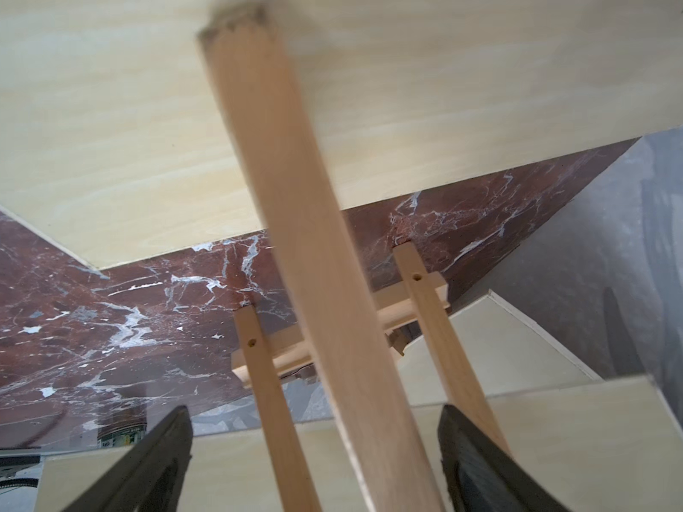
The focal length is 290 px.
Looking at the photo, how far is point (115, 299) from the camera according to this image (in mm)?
173

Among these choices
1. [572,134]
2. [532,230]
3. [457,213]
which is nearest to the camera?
[572,134]

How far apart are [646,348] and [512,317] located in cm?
15.9

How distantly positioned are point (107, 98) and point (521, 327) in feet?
1.190

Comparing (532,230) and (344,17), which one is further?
(532,230)

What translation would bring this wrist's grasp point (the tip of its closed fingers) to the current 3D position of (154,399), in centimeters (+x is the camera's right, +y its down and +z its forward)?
(-26.0, 14.4, 29.4)

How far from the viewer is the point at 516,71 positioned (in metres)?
0.128

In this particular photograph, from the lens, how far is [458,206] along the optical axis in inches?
9.80

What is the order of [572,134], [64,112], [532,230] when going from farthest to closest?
[532,230] → [572,134] → [64,112]

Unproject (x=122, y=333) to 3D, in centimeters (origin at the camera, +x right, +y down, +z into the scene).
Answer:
(-17.3, 5.7, 21.0)

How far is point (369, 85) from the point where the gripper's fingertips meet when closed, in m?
0.110

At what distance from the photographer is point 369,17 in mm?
84

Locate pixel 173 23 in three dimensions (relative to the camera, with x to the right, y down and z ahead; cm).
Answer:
(-4.1, -5.3, 6.5)

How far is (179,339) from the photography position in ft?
0.848

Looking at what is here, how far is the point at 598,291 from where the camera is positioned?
1.216 ft

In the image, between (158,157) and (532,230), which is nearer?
(158,157)

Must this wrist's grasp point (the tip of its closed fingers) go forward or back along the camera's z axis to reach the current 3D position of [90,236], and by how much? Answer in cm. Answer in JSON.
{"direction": "forward", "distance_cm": 1.9}

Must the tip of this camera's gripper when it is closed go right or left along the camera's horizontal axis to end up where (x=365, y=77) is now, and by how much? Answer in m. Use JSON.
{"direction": "right", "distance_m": 0.017}

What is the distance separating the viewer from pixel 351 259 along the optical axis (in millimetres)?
79

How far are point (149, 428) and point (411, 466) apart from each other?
2.050 ft

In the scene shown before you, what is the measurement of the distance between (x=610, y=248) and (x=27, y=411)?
0.636m

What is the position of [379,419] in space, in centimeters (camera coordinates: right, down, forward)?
(1.0, 4.1, 7.9)

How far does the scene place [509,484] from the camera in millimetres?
66

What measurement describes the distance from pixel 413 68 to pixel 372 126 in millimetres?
25

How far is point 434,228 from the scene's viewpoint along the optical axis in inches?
10.59

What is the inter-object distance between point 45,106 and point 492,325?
376mm

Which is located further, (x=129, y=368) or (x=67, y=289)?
(x=129, y=368)
